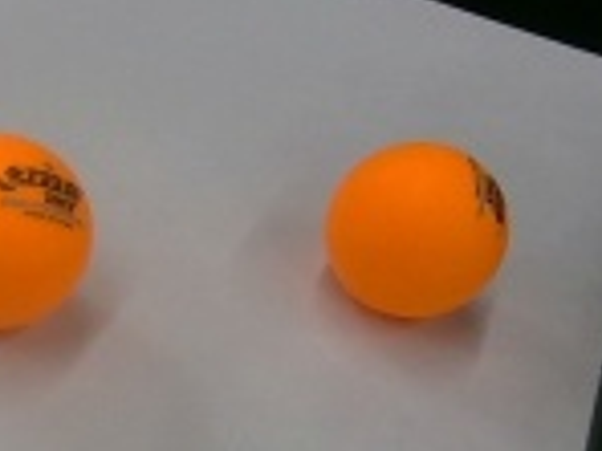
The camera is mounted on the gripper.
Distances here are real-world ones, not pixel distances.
Distance of the point at 58,6 relative to the point at 246,225? Reply in plain English.
That's roughly 128 mm.
How far does the camera sit from the point at 58,6? Reply in plain English.
310 mm or so.
How far does the point at 246,225 lie from the point of view of this shot? Reply in plain English.
It's about 237 mm away.
In this picture, how far from the camera is the point at 506,132? Reply in plain English.
I'd say 320 mm.
How far back is the point at 551,54 relative to the point at 63,42, as seen by the camera? Reply in plain English.
The point at 551,54 is 90 mm farther back.
Checking: how far is the point at 469,107 from my camera right now? Reply in plain English.
Somewhere near 328 mm.
